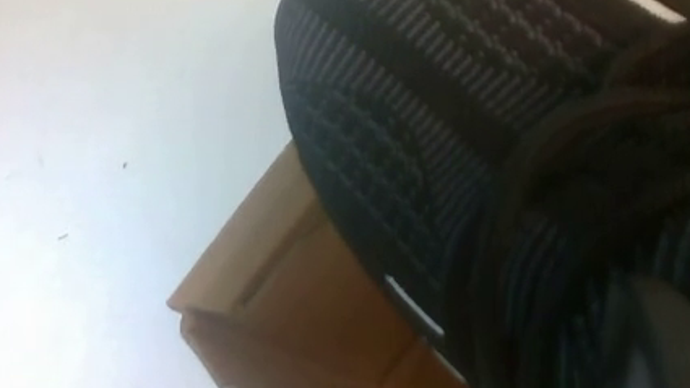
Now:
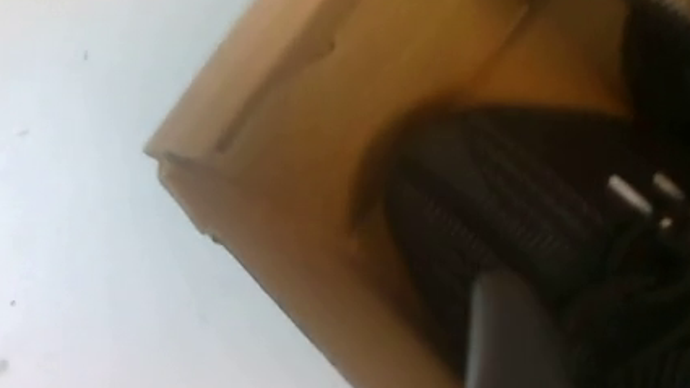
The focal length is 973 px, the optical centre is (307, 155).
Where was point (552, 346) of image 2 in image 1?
on the gripper
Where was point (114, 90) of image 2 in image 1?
[149, 198]
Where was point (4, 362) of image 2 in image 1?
out of view
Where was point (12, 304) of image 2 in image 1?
out of view
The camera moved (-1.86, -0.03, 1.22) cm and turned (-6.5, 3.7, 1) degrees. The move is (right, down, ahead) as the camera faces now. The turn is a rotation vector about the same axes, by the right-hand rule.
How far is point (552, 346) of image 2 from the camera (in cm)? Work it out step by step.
Same point in image 1: it moves with the camera, so can't triangulate
Depth by eye ≈ 9.9 cm
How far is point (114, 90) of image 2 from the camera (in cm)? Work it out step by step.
Same point in image 1: (149, 198)
Lens distortion: small
Without the rotation = (149, 198) rotated by (6.5, -3.7, -1) degrees = (83, 91)
Parallax in x = 83 − 114 = -31 px
Pixels from centre = 83 − 307 = -224 px
Depth = (focal length × move right − pixels from centre × move ahead) ÷ parallax = (973 × (-1.86) − (-224) × 1.22) ÷ (-31) = (-1809.78 − (-273.28)) ÷ (-31) = -1536.5 ÷ (-31) = 49.6 cm
